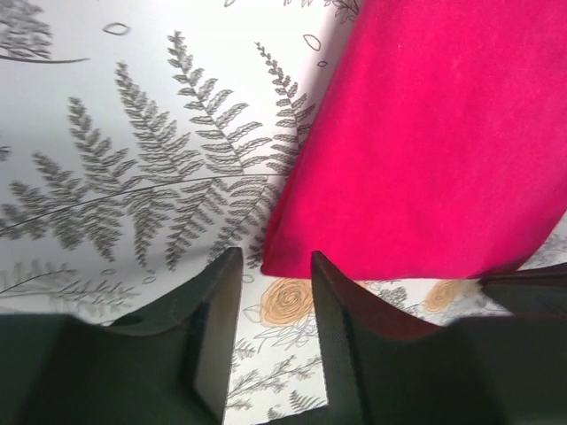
What is the depth value of point (263, 37)? Tell me briefly.
Answer: Point (263, 37) sits about 0.121 m away.
Report the point-to-point distance between point (242, 85) and point (51, 179). Tell me briefly.
Answer: 0.072 m or so.
Check whether the distance from the camera to point (51, 179) exceeds 0.06 m.
Answer: Yes.
Is the separation between point (286, 97) and the camera under 0.096 m?
Answer: No.
how far point (501, 376) from point (263, 37)
Tell me briefly.
Answer: roughly 0.121 m
